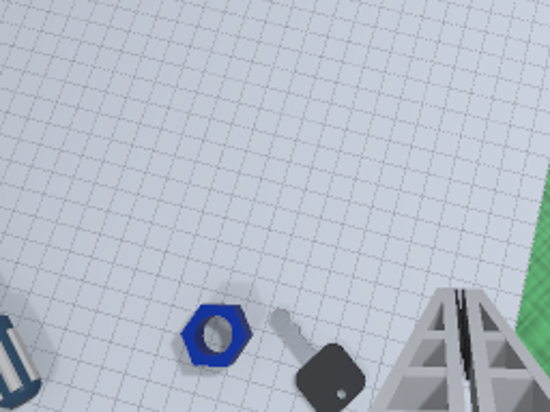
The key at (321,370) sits 33.6 centimeters from the camera.
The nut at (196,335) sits 34.1 centimeters from the camera.
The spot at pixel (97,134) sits 37.2 centimeters from the camera.
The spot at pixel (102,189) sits 36.8 centimeters from the camera.
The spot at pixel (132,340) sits 35.8 centimeters from the camera.
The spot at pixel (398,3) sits 34.8 centimeters from the camera.
